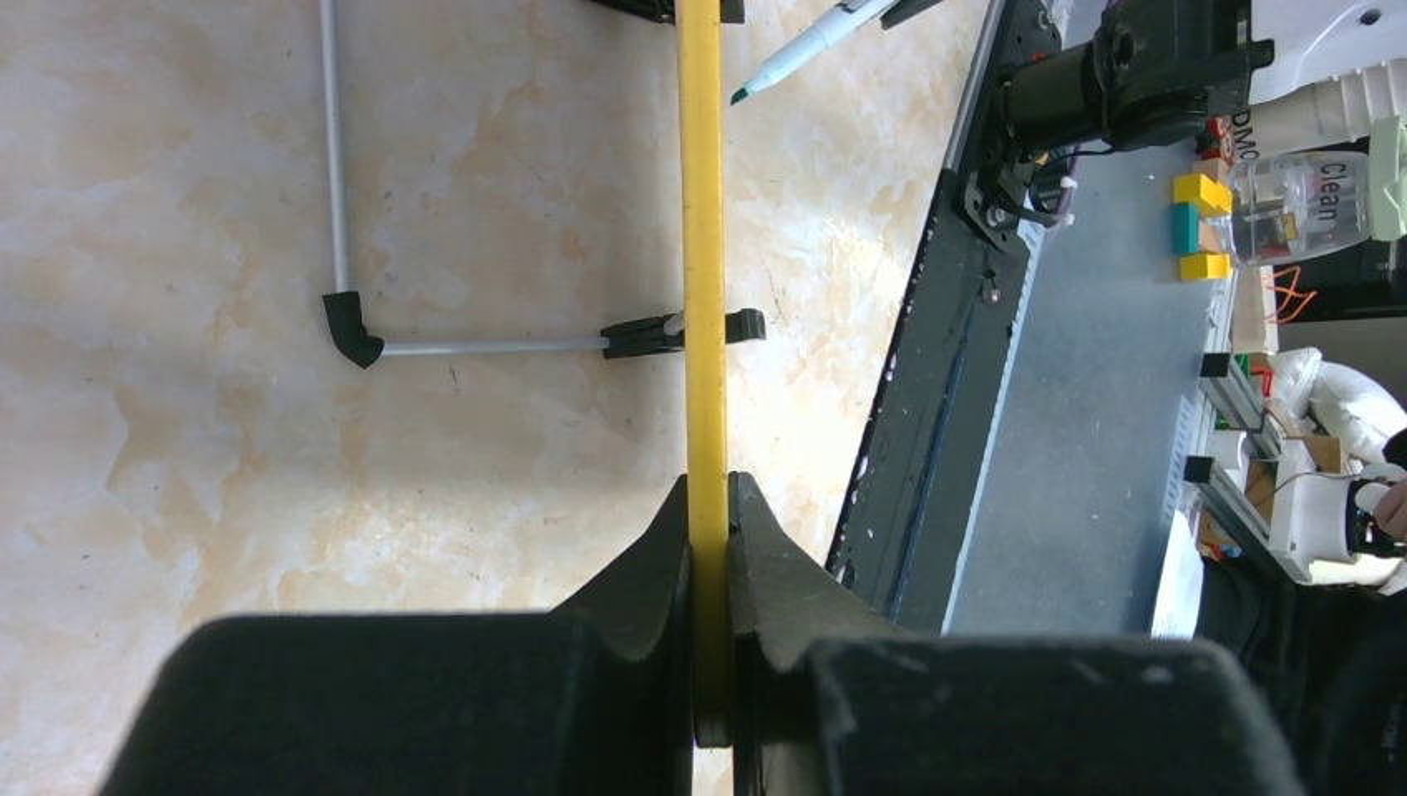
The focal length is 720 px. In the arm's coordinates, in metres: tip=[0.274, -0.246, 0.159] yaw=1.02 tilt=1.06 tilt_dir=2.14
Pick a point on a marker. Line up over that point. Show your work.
Marker: pixel (813, 40)
Spot straight below the gripper: (469, 461)
Gap right in the image ≈ 0.071 m
Gap up in the image ≈ 0.139 m
Image right, in the arm's axes = (cos(yaw), sin(yaw)) = (cos(1.02), sin(1.02)) = (0.523, 0.852)
Image up, in the arm's axes = (-sin(yaw), cos(yaw)) = (-0.852, 0.523)
Move = gap right × image right + gap up × image up = 0.071 × (0.523, 0.852) + 0.139 × (-0.852, 0.523) = (-0.081, 0.133) m
Goal = tip + move = (0.274, -0.246) + (-0.081, 0.133) = (0.193, -0.113) m
Distance to move = √((-0.081)² + 0.133²) = 0.156 m
Lined up to begin with (within 0.02 m)? 0.156 ≥ 0.02, so no
